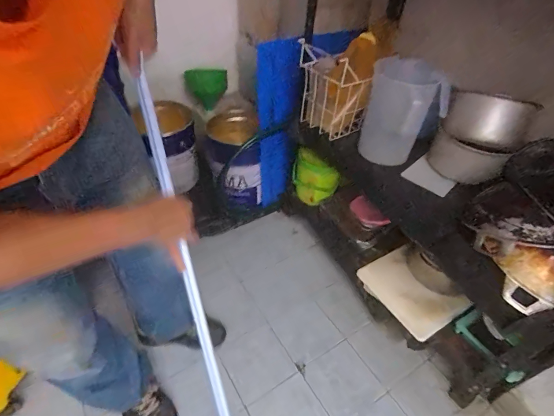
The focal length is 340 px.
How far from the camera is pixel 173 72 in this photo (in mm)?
1580

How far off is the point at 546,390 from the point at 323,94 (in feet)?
3.32

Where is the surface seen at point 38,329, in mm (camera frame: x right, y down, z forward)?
(-374, 190, 528)

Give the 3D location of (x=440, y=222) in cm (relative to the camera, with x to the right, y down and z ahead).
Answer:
(45.8, 4.1, 94.3)

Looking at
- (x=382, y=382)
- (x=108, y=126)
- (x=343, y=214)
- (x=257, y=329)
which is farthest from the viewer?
(x=343, y=214)

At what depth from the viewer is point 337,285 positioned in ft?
4.33

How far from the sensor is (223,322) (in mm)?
1167

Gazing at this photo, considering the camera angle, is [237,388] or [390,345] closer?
[237,388]

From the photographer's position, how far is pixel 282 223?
1.49 m

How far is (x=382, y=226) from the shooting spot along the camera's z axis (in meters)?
1.18

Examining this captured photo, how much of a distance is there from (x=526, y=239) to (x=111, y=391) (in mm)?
1035

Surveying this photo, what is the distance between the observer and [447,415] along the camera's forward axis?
3.355ft

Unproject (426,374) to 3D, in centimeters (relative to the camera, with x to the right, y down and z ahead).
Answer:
(48.5, 54.2, 109.5)

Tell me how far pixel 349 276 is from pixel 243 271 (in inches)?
16.59

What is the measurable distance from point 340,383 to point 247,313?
0.38m

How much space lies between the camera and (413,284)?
3.883ft

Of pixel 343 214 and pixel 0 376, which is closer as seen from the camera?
pixel 0 376

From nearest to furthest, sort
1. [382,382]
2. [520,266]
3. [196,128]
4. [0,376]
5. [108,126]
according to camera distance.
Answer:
[108,126] → [520,266] → [0,376] → [382,382] → [196,128]

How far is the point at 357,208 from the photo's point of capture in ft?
4.17

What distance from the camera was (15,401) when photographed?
3.112 ft

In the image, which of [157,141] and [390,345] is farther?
[390,345]

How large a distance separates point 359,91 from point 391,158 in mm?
277

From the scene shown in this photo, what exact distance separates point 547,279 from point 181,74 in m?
1.56
